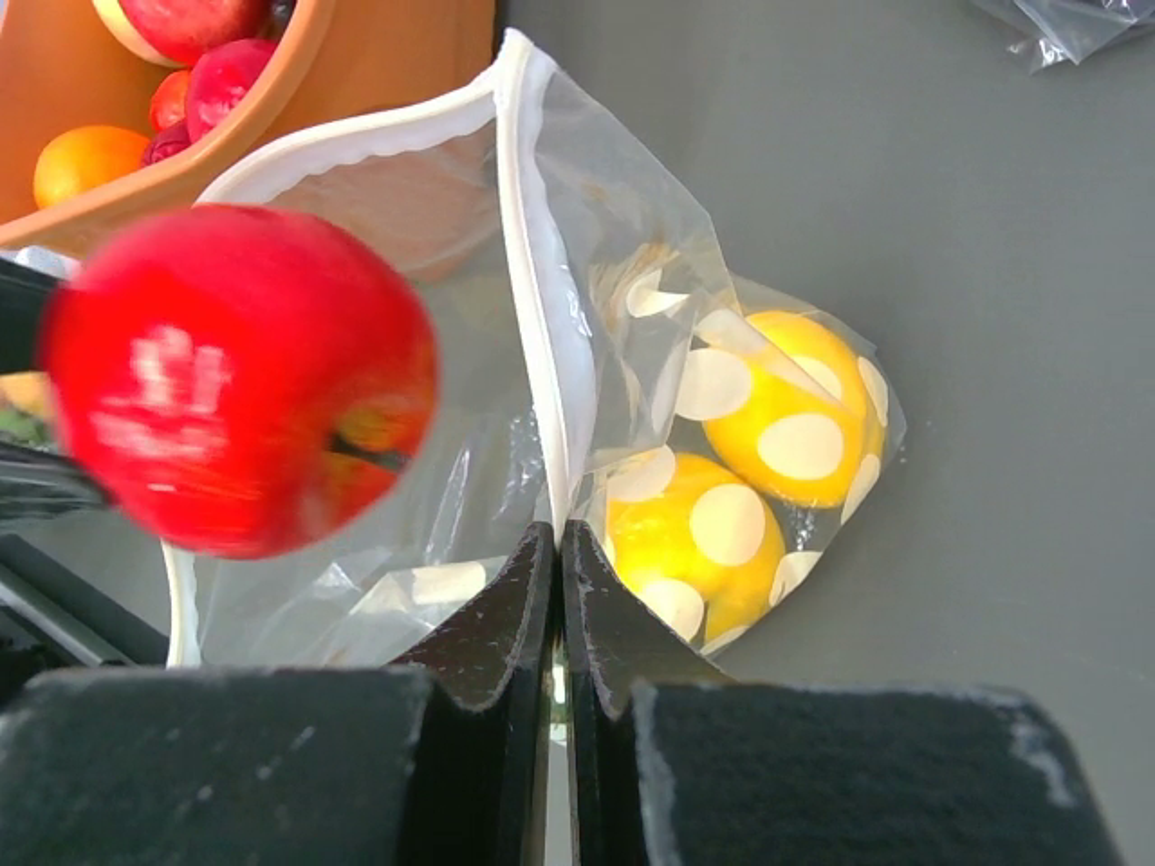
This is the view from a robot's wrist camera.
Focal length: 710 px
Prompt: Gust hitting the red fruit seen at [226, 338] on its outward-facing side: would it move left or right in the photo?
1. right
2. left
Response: 1

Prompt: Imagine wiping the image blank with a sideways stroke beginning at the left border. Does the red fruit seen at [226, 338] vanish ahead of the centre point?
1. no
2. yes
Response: 2

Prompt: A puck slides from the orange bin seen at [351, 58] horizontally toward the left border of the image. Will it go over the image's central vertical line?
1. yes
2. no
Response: 2

